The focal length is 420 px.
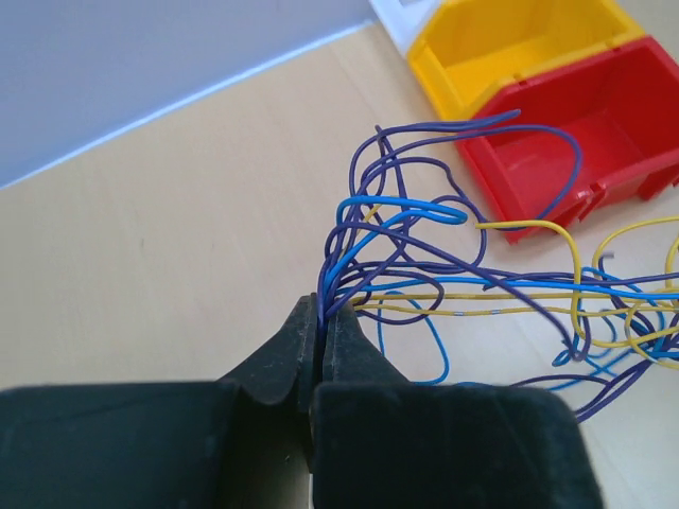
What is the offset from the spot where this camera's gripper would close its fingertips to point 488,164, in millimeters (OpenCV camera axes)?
(137, -102, 222)

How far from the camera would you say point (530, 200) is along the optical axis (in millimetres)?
393

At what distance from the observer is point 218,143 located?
0.47 metres

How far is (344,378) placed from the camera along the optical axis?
0.08m

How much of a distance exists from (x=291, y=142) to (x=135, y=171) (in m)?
0.18

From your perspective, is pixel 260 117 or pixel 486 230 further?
pixel 260 117

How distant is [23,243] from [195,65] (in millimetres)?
274

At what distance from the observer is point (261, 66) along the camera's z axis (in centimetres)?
50.9

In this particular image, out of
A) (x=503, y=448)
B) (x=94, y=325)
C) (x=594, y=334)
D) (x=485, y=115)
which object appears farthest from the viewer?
(x=94, y=325)

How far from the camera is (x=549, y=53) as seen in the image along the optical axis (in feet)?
1.50

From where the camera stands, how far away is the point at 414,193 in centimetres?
41.6

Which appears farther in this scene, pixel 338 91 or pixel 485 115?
pixel 338 91

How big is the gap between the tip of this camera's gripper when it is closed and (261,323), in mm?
245

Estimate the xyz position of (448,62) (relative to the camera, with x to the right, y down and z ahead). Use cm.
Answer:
(11.7, -22.0, 45.7)

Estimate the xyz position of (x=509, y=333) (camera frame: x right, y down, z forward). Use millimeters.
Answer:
(142, 62, 351)

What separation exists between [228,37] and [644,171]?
0.43 meters

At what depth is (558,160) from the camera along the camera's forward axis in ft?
1.33

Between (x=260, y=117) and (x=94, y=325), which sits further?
(x=260, y=117)

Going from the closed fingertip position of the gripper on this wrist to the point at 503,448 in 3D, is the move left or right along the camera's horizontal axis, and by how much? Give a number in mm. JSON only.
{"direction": "right", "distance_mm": 18}

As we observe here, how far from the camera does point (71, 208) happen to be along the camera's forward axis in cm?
46.0

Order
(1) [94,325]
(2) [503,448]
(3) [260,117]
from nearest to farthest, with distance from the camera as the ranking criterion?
(2) [503,448] → (1) [94,325] → (3) [260,117]

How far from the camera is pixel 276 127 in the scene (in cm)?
47.0

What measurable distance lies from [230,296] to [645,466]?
36.1cm

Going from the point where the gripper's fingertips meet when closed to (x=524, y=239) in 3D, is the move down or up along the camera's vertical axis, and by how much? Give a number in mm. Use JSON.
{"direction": "up", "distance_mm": 36}

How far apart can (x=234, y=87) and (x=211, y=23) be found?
0.08 m

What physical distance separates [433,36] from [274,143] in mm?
200

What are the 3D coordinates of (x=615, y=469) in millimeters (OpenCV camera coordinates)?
(202, 154, 304)
